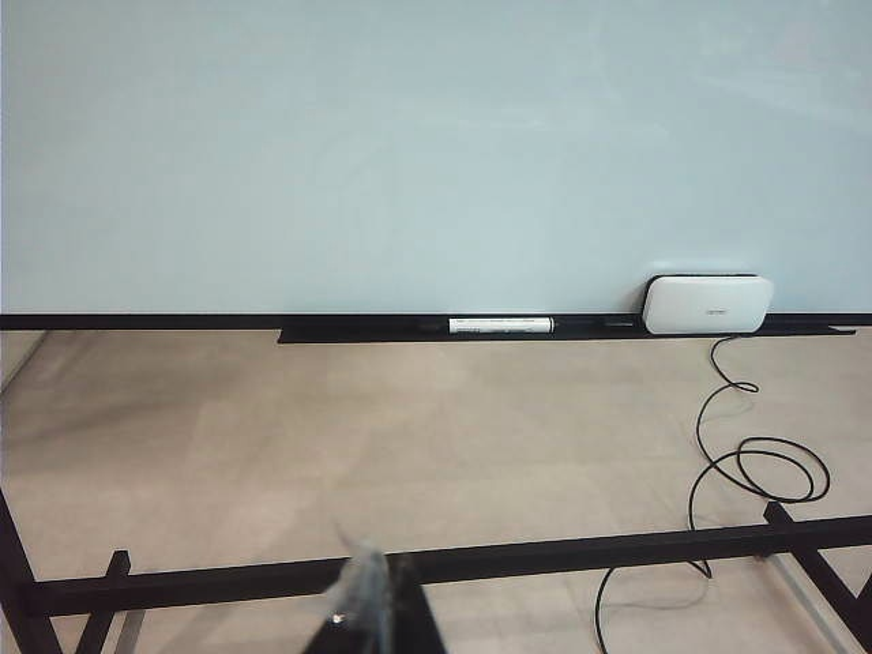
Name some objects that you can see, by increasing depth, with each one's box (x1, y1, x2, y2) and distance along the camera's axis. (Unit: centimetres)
1. whiteboard: [1, 0, 872, 313]; 51.9 cm
2. black metal frame: [0, 312, 872, 343]; 60.5 cm
3. white marker: [448, 317, 555, 334]; 62.6 cm
4. white plastic box: [643, 275, 774, 334]; 62.8 cm
5. black metal frame: [0, 492, 872, 654]; 75.1 cm

